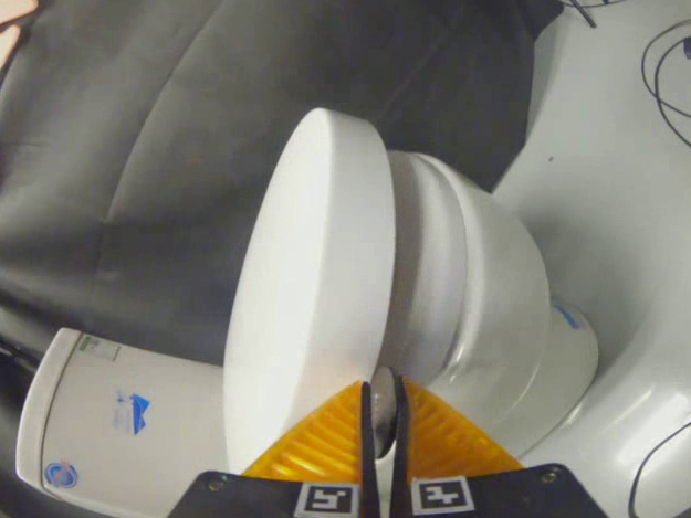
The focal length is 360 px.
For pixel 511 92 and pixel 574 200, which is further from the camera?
pixel 511 92

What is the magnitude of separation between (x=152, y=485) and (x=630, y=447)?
570mm

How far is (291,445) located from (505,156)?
29.44 inches

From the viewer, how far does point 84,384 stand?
0.38 metres

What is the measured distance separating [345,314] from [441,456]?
0.07m

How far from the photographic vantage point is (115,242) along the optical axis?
65.7 centimetres

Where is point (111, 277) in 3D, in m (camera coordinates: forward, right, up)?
(0.703, -0.536, -0.053)

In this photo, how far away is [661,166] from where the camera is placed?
0.35m

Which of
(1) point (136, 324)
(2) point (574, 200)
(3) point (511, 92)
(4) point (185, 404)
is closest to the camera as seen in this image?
(4) point (185, 404)

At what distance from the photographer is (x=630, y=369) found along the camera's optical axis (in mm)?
326

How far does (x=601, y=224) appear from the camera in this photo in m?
0.45

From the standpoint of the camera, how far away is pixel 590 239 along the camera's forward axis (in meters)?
0.46

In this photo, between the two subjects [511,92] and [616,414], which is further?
[511,92]

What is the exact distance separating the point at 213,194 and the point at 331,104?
0.28 metres

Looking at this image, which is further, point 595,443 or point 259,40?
point 259,40

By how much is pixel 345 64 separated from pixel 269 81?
0.13m

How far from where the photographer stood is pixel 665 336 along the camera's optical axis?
0.30 m

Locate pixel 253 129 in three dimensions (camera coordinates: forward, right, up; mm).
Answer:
(576, -162, 253)

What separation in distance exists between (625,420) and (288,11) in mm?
832

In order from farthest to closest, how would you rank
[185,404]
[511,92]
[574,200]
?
1. [511,92]
2. [574,200]
3. [185,404]

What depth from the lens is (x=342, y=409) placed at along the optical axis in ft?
0.38

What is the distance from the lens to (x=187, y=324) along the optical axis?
0.82 metres

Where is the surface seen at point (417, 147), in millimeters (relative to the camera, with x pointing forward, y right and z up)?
(643, 133, 241)
